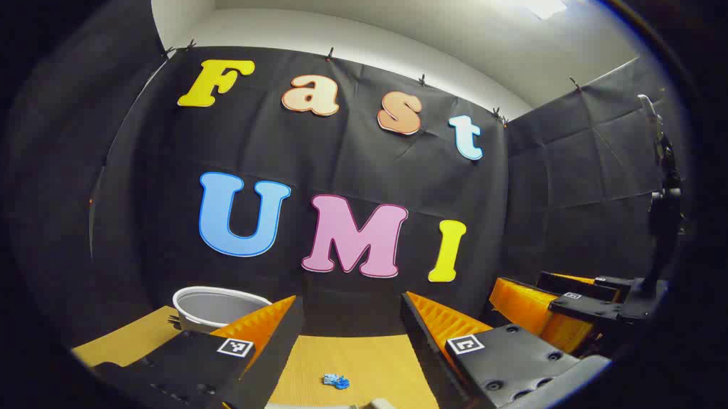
distance from camera to the spot at x=276, y=215? Tell me briefly.
=> I'd estimate 20.3 inches.
distance from camera to the spot at x=228, y=188? Tell me briefly.
=> I'd estimate 19.1 inches.
distance from camera to the spot at x=271, y=233? Tell me briefly.
=> I'd estimate 20.1 inches.
distance from camera to the spot at x=523, y=196? Tell me briefly.
=> I'd estimate 25.7 inches.
distance from camera to the spot at x=350, y=200? Tell me briefly.
=> I'd estimate 22.8 inches.
distance from camera to the spot at x=168, y=121? Tell me briefly.
=> I'd estimate 17.3 inches.
